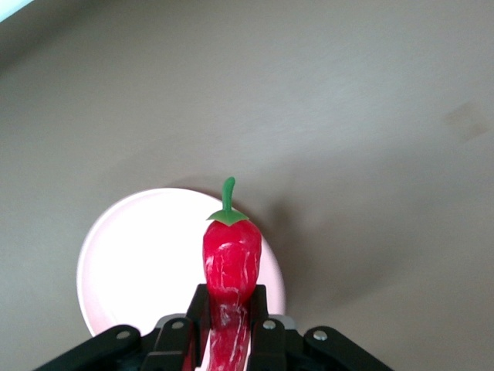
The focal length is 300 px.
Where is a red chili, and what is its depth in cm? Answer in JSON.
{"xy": [232, 237], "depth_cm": 14.7}
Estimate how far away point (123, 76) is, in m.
0.29
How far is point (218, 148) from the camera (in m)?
0.28
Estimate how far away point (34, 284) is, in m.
0.33
